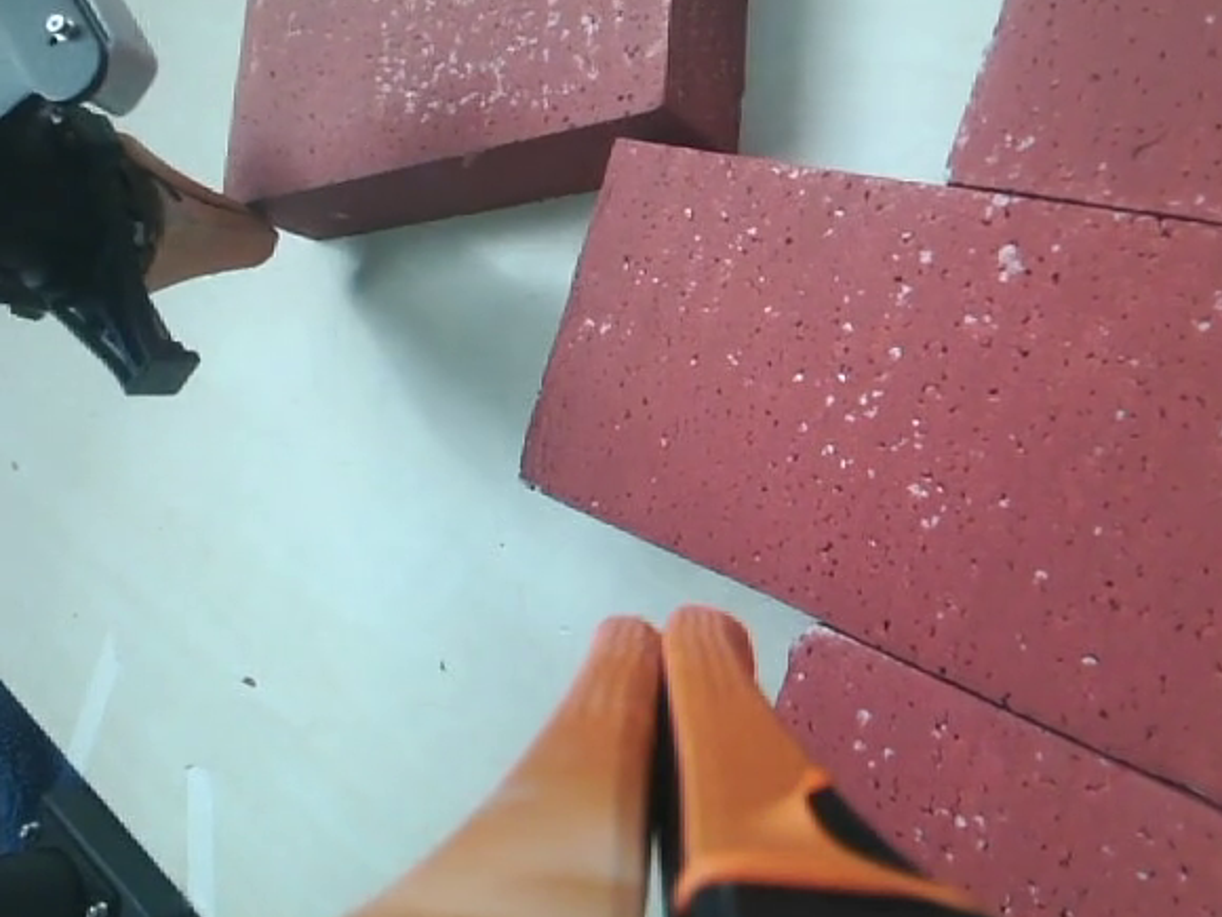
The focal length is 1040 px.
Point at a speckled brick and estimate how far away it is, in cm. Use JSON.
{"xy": [1027, 439], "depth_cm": 24.8}
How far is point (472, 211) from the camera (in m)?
0.44
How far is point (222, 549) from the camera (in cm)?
50.5
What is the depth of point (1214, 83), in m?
0.24
